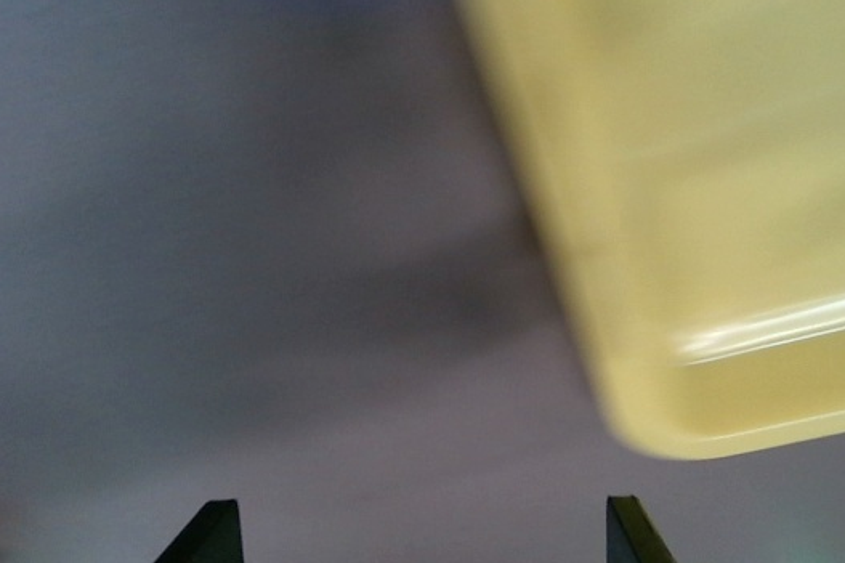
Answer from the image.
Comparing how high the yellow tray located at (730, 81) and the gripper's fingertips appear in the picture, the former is higher.
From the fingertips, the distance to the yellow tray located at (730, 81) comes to 6 inches.
